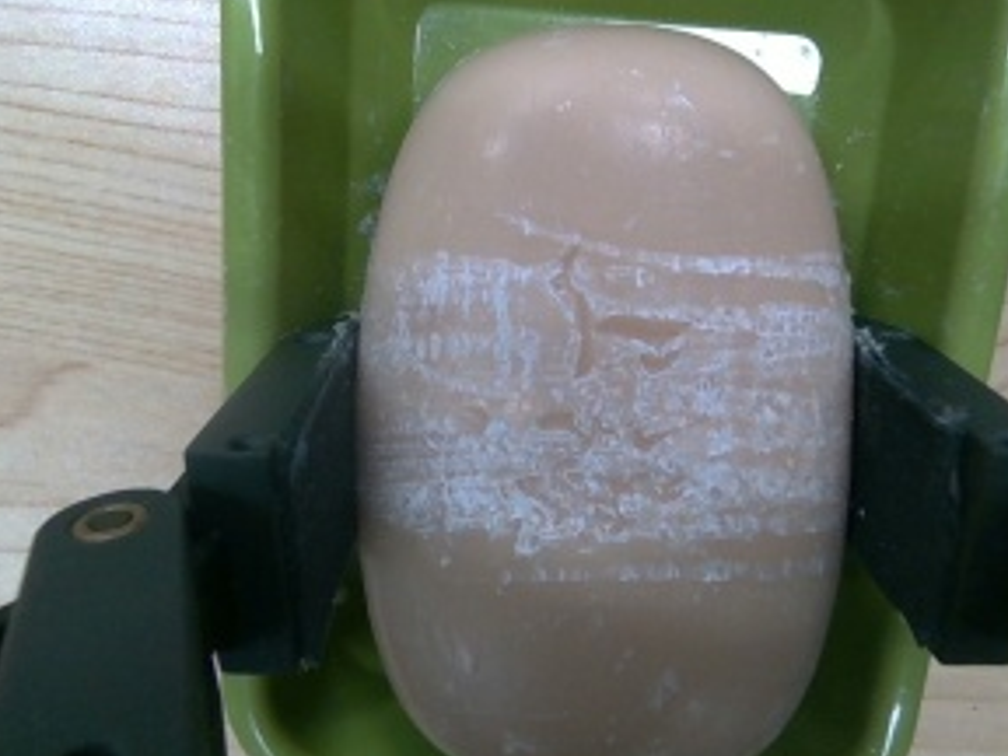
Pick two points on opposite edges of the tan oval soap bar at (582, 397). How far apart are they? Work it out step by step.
Physical size ~ 5.0 cm
Opposite edges: (362, 397), (848, 397)
Apparent size = 848 - 362 = 486 px
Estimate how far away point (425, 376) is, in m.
0.074
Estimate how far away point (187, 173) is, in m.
0.122
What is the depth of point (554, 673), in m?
0.074
